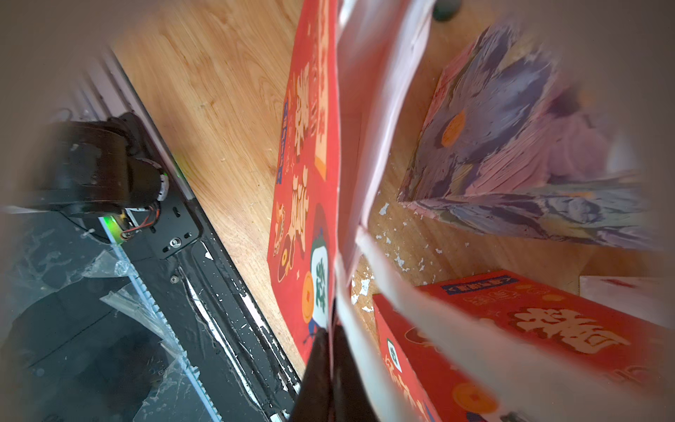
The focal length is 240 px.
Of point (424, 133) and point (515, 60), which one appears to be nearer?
point (515, 60)

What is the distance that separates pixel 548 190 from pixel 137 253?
45.9 centimetres

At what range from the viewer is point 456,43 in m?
0.37

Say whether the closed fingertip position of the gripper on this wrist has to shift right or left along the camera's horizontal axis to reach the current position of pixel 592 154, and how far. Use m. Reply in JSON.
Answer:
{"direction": "right", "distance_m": 0.110}

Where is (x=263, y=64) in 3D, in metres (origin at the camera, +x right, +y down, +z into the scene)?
(-0.103, -0.201, 0.361)

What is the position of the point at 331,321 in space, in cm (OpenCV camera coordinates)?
(0.0, 3.6, 7.9)

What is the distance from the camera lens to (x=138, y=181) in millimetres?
294

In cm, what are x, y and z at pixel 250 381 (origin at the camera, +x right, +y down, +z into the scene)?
(-11.7, 23.9, 34.5)

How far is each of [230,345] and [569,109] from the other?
0.42 meters

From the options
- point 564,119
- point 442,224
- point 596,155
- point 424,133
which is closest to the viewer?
point 596,155

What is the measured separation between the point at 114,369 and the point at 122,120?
0.33 metres

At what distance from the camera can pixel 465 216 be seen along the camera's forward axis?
0.26 m

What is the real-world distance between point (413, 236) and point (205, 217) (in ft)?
1.03

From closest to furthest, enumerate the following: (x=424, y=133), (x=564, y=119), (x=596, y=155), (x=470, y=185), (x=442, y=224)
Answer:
(x=596, y=155)
(x=564, y=119)
(x=470, y=185)
(x=424, y=133)
(x=442, y=224)

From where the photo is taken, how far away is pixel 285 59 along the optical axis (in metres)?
0.36

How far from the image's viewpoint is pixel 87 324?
1.111ft

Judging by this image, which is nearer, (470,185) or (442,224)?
(470,185)

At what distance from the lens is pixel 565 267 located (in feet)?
1.21

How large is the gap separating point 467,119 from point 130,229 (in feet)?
1.47

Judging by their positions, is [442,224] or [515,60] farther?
[442,224]

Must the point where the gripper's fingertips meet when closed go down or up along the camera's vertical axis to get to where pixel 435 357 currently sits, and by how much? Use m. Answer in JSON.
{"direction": "down", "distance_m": 0.072}

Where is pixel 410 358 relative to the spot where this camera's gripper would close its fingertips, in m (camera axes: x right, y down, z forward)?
(0.069, 0.073, 0.110)

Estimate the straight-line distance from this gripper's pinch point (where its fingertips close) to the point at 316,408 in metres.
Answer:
0.04

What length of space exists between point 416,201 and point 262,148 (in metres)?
0.23

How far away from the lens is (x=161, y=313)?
34.2cm

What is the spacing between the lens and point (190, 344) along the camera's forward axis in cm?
34.3

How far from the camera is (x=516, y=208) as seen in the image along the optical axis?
0.20 metres
